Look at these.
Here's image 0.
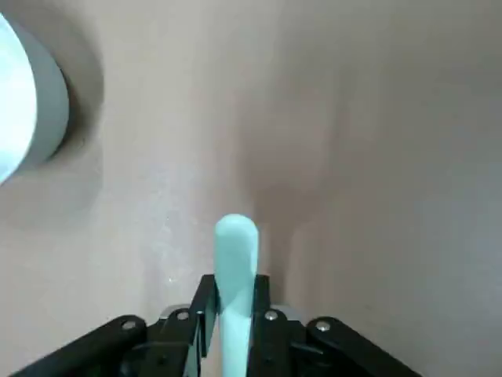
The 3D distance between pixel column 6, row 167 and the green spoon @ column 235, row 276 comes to nineteen centimetres.
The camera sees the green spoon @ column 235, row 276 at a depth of fourteen centimetres.
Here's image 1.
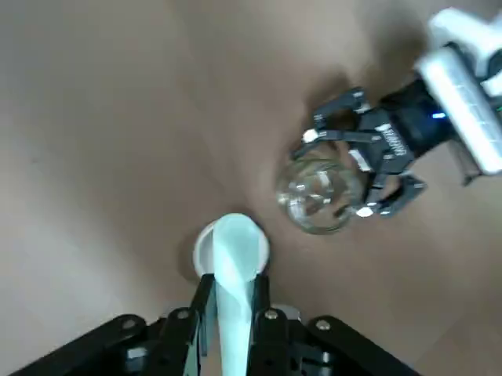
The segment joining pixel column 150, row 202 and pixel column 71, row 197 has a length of eight centimetres.
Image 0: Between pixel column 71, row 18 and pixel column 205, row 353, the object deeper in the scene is pixel column 71, row 18.
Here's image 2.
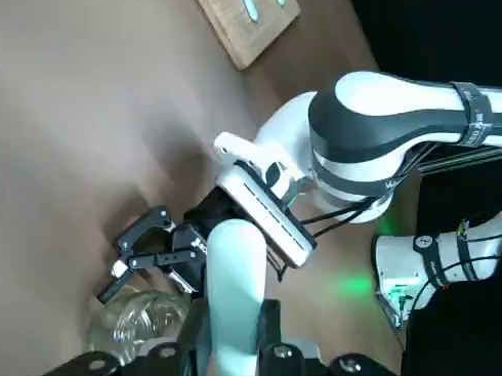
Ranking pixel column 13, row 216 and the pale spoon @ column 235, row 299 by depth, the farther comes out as pixel column 13, row 216.
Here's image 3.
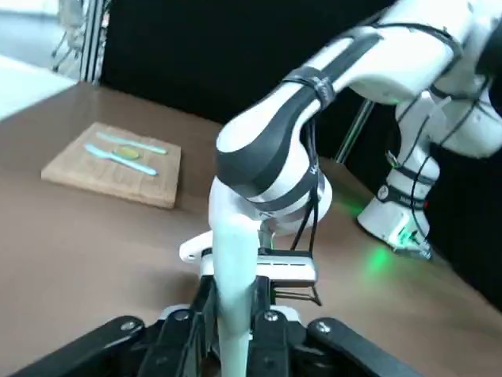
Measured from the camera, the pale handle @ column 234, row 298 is fourteen centimetres away.
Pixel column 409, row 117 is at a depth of seventy-four centimetres.
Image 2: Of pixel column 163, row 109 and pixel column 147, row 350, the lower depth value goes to pixel column 147, row 350.
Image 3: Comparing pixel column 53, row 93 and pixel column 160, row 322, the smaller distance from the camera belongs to pixel column 160, row 322.
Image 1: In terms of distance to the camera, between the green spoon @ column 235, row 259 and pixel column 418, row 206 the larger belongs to pixel column 418, row 206.
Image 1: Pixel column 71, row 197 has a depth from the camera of thirty-one centimetres.
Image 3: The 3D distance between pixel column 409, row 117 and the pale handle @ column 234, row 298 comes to seventy-five centimetres.
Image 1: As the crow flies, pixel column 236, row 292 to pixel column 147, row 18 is twenty-nine centimetres.
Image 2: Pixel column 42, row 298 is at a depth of thirty-four centimetres.
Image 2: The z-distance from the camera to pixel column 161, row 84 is fifty centimetres.
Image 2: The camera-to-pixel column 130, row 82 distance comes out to forty-six centimetres.
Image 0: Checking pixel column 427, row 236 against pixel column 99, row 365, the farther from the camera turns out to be pixel column 427, row 236.
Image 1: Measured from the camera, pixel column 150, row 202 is thirty-three centimetres away.
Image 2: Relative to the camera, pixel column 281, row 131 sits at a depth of forty-six centimetres.
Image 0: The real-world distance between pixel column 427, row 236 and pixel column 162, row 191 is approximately nineteen centimetres.
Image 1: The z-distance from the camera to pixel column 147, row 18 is thirty centimetres.
